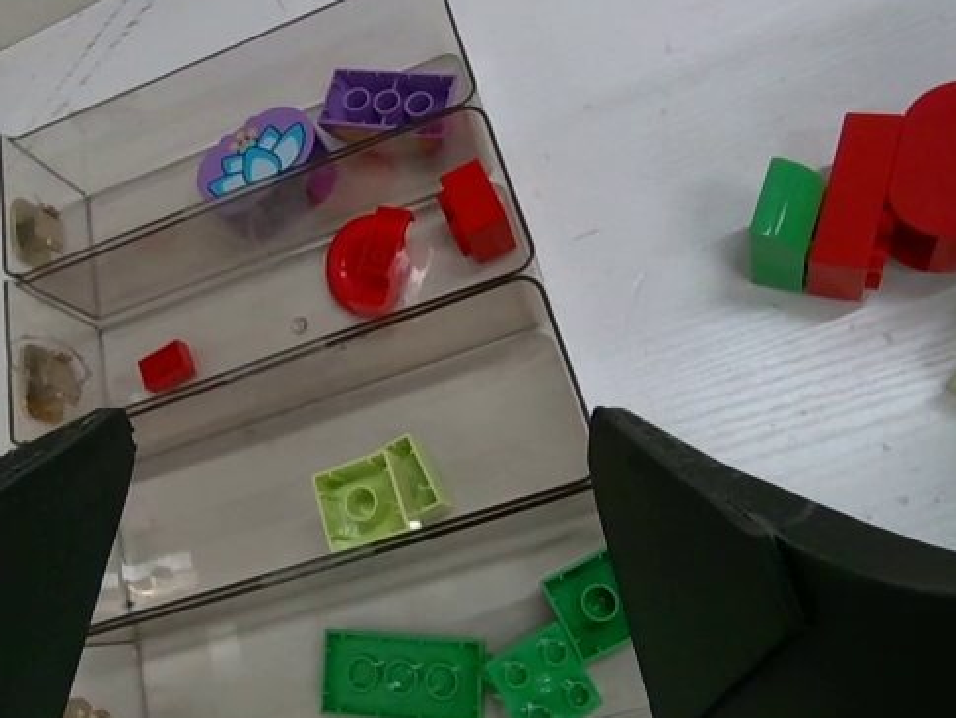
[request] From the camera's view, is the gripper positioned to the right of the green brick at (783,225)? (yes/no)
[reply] No
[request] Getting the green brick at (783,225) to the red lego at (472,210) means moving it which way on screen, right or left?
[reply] Left
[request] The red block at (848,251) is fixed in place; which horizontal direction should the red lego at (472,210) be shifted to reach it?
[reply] Right
